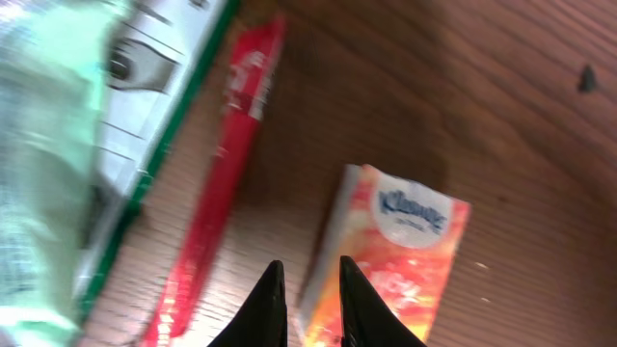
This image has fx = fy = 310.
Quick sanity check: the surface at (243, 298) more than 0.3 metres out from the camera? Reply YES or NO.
NO.
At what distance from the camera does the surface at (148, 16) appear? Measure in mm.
Approximately 118 millimetres.
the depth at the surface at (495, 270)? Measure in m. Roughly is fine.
Approximately 0.16 metres.
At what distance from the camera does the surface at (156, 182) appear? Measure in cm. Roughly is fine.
Approximately 13 centimetres.
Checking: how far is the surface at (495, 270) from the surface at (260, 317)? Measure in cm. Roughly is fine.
Approximately 14 centimetres.
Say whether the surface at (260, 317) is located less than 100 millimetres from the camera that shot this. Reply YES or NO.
YES.
